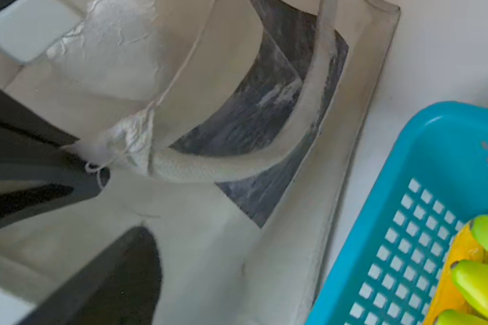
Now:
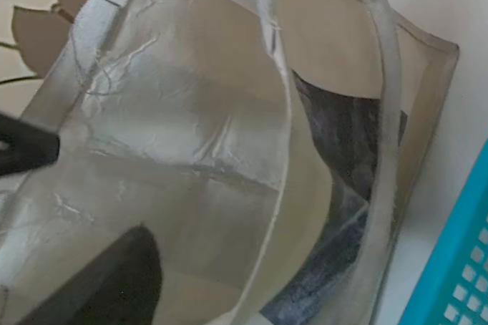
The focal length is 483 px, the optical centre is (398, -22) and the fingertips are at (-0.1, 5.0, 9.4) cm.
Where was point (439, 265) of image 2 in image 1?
[354, 245]
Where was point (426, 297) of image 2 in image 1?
[341, 274]
